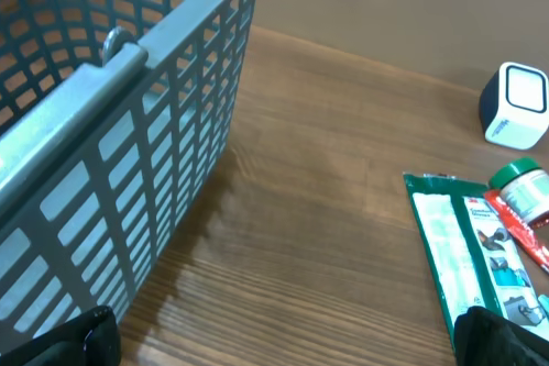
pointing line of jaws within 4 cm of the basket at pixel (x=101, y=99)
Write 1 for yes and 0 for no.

0

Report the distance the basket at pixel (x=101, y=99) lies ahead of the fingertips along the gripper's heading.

6.0 cm from the fingertips.

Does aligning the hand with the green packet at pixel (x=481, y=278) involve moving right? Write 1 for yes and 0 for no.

1

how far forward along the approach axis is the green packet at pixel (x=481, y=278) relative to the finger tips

It's 26.6 cm.

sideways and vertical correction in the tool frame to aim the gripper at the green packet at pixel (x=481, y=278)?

It's 22.4 cm right and 19.8 cm down.

